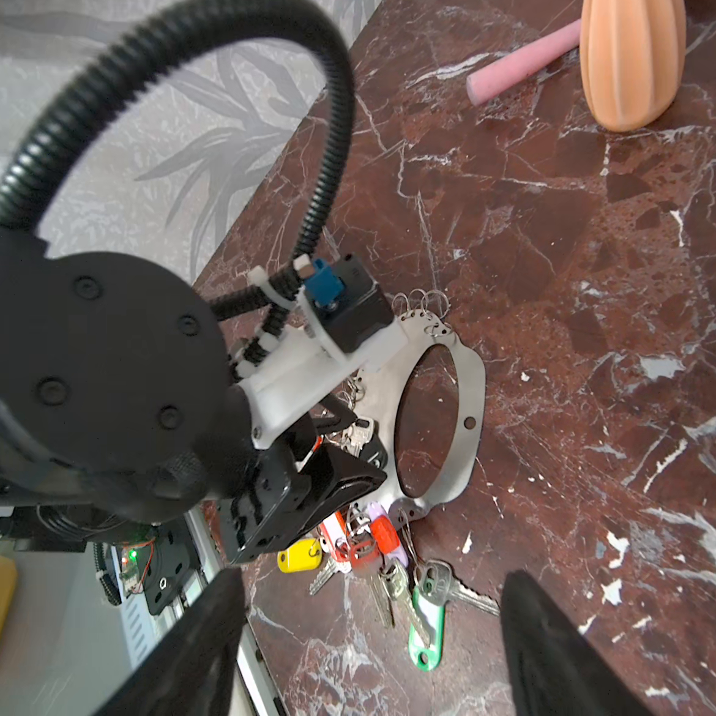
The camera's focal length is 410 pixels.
Q: If this image were shown on a transparent display and viewed from its front, is the silver metal key at (x=326, y=571) to the right or left of the pink stick at (x=501, y=74)?
A: left
Q: If the silver metal key at (x=326, y=571) were pulled directly toward the pink stick at (x=501, y=74), would it move to the right or left in the image?
A: right
